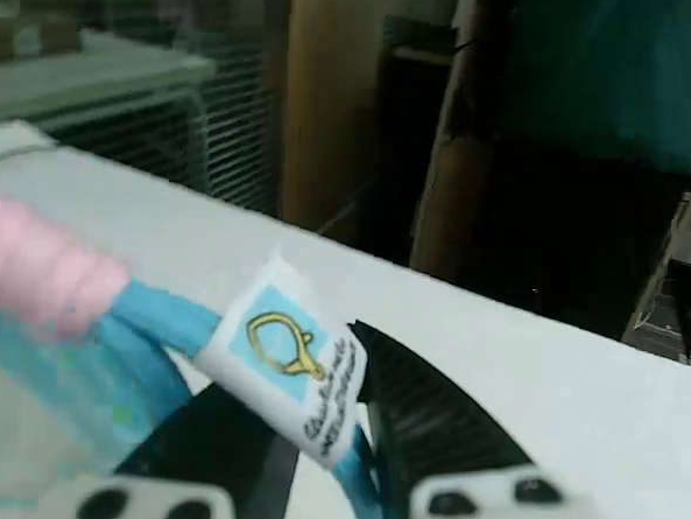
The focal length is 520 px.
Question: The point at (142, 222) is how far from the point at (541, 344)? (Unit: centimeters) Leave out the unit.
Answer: 32.6

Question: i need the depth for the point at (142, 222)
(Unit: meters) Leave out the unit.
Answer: 0.438

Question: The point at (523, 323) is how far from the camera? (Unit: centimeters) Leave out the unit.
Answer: 39.0

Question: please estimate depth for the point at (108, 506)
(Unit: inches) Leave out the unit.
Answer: 2.9

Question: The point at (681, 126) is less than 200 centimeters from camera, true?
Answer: yes

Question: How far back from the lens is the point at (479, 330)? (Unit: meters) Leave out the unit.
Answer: 0.378

